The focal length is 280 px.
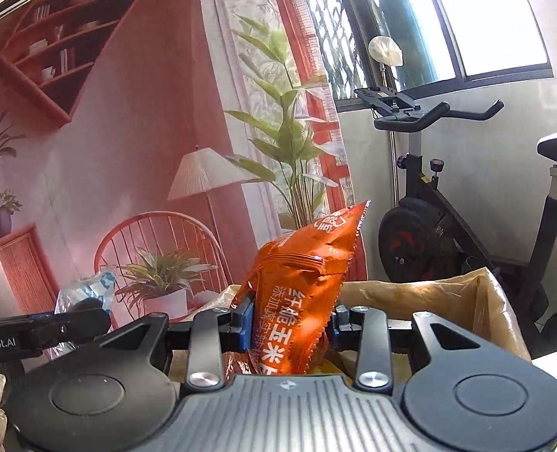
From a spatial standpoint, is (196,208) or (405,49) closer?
(196,208)

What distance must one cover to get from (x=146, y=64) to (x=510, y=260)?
1.278 m

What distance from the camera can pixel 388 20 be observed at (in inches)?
47.57

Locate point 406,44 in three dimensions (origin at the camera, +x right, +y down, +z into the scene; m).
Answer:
(0.652, -0.941, 1.164)

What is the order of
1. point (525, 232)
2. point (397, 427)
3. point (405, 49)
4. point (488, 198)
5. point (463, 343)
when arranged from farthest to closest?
1. point (405, 49)
2. point (488, 198)
3. point (525, 232)
4. point (463, 343)
5. point (397, 427)

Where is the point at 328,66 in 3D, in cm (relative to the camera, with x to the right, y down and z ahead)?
(26.0, -85.0, 134.5)

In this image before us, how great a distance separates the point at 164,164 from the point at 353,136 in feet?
2.978

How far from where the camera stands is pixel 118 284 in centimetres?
74.5

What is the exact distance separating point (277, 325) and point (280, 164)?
2.625 ft

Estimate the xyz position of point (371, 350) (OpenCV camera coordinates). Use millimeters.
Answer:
(24, 33, 68)

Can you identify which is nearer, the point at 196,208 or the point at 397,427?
the point at 397,427

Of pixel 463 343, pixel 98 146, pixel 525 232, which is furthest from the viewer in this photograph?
pixel 525 232

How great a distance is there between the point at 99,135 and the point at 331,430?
85.2 cm

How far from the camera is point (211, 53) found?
0.735m

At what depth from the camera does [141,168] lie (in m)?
0.725

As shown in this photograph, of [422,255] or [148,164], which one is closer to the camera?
[148,164]

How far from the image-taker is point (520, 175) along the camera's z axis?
764mm

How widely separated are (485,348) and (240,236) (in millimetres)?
841

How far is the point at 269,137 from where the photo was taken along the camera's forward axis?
84.6 centimetres

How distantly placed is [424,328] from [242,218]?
0.812 meters

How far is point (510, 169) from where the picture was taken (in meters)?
0.799

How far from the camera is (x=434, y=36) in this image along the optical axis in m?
0.996

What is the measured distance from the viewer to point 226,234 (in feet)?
2.829
